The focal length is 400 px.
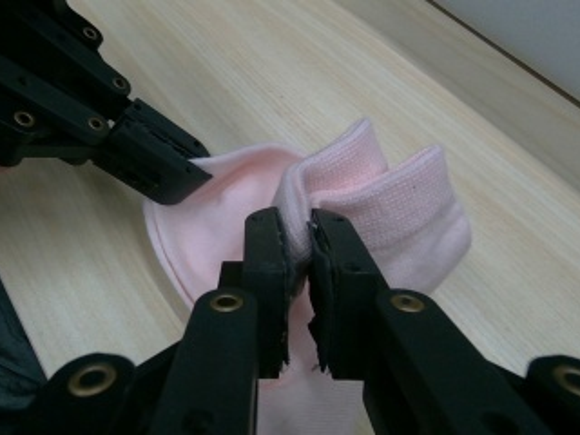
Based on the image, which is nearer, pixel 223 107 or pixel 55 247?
pixel 55 247

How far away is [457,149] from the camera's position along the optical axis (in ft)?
0.63

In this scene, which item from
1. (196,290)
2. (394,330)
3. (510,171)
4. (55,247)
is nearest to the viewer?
(394,330)

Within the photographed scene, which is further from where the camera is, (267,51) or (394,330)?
(267,51)

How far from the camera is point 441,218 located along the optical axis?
113 mm

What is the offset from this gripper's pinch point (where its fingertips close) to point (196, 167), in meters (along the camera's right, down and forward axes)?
(-0.035, -0.025, 0.033)

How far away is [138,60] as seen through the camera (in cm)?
21.1

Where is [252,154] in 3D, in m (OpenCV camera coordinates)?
(-0.015, -0.025, 0.155)

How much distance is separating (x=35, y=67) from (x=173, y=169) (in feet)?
0.20

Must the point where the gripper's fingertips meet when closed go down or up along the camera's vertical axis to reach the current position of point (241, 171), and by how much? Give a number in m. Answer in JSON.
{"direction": "up", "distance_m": 0.025}

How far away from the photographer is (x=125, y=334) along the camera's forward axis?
14.8cm

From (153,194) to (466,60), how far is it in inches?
7.01

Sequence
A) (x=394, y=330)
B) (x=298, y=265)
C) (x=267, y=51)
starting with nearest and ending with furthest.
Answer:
1. (x=394, y=330)
2. (x=298, y=265)
3. (x=267, y=51)

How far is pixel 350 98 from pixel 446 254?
11.0 cm

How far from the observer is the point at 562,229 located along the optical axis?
0.574ft

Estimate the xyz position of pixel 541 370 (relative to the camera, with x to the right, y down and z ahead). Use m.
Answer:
(0.034, 0.021, 0.056)

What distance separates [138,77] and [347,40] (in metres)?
0.12

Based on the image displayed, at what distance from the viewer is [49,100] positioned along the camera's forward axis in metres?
0.12

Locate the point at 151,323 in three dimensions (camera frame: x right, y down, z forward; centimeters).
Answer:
(-5.4, 4.2, 15.0)

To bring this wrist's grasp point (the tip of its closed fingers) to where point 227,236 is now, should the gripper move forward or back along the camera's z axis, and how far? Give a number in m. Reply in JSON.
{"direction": "forward", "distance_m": 0.044}

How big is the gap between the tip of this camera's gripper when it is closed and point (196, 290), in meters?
0.05

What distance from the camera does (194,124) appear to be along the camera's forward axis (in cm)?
19.3

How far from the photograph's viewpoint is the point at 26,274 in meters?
0.16

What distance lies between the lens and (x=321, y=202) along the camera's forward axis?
100 millimetres

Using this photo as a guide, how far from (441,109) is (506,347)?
4.45 inches

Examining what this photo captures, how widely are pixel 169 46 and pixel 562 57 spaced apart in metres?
0.20

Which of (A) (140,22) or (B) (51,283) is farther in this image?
(A) (140,22)
